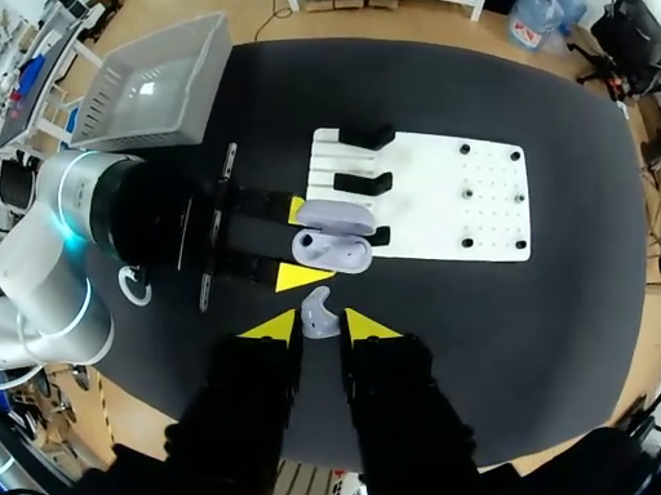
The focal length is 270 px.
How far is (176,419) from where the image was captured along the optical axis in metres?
0.347

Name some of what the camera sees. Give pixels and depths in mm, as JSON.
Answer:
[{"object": "single lavender earbud", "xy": [316, 320], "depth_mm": 101}]

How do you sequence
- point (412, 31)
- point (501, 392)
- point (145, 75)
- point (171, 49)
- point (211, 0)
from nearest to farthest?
1. point (501, 392)
2. point (171, 49)
3. point (145, 75)
4. point (412, 31)
5. point (211, 0)

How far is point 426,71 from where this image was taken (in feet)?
1.068

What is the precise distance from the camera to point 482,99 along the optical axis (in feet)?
1.023

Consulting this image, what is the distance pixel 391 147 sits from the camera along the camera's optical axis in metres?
0.319

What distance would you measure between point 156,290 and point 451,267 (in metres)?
0.412

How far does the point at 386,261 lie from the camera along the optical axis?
0.318 metres

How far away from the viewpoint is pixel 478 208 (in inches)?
11.86

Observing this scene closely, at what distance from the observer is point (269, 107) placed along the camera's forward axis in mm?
352

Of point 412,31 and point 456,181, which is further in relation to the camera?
point 412,31

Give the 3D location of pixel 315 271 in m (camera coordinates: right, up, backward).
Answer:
(-0.010, -0.016, -0.180)

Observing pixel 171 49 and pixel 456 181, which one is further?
pixel 171 49

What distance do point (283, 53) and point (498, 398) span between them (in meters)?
0.623

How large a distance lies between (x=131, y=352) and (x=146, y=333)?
6.9 centimetres

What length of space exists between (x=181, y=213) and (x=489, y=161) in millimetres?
352

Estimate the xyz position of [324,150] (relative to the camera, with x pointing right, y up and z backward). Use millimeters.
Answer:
(-7, 122, -329)

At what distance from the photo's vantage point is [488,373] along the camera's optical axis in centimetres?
29.2
